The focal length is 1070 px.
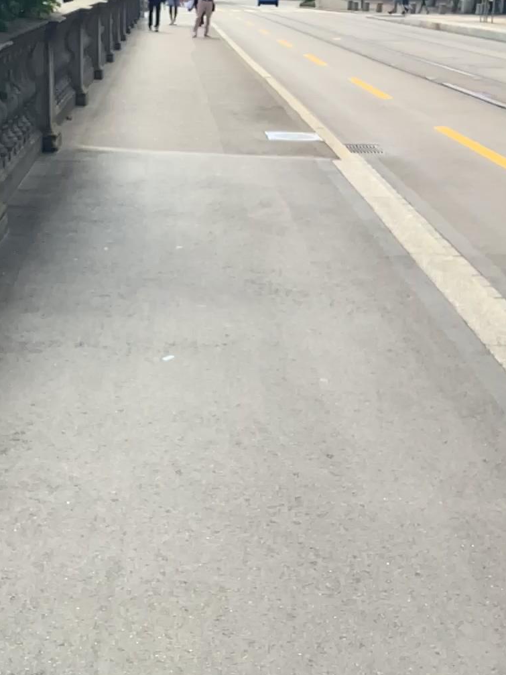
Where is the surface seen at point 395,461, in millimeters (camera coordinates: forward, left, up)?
(3493, -453, -393)

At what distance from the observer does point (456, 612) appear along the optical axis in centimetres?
269

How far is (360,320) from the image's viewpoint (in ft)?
15.2

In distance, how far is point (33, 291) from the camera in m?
4.84

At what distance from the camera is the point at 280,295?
4.87m

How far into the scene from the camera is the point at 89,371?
4002 mm

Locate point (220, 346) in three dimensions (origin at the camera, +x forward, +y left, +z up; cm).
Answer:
(429, 13, -3)

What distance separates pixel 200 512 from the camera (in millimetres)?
3067

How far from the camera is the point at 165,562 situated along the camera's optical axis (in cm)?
280

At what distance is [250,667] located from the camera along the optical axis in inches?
94.7

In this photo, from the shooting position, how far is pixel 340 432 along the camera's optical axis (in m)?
3.66
